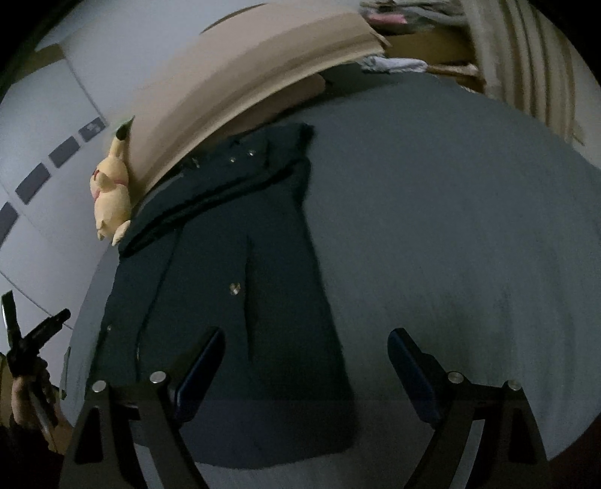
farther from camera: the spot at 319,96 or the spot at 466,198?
spot at 319,96
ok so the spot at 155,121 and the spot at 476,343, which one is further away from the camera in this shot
spot at 155,121
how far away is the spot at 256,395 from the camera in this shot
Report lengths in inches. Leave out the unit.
5.5
